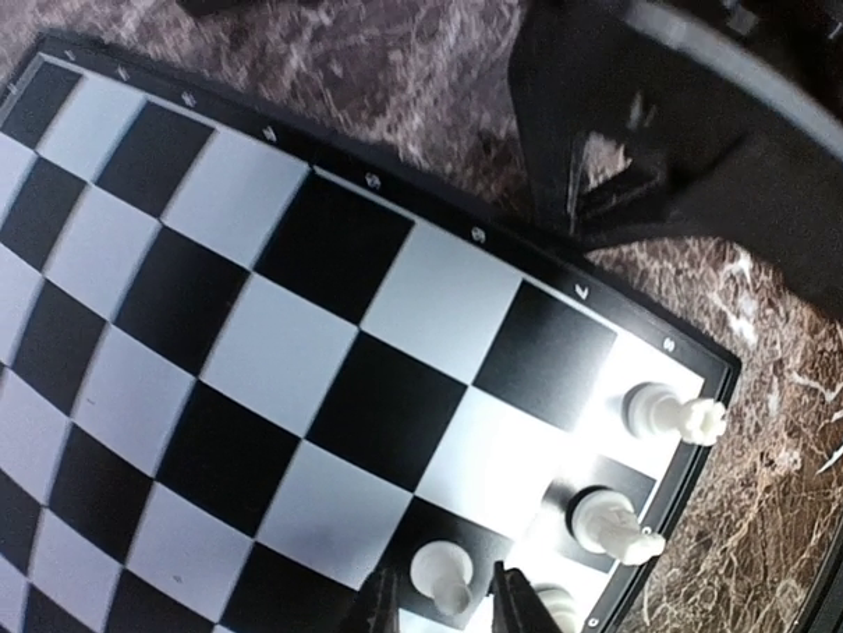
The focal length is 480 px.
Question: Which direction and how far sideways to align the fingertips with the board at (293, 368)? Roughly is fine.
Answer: Left 4 centimeters.

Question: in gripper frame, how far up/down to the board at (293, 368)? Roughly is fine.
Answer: Up 3 centimeters.

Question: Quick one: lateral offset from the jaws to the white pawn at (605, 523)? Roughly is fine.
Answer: Right 4 centimeters.

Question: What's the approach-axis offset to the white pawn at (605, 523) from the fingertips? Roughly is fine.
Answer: About 2 centimeters.

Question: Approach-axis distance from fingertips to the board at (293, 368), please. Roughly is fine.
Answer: About 4 centimeters.

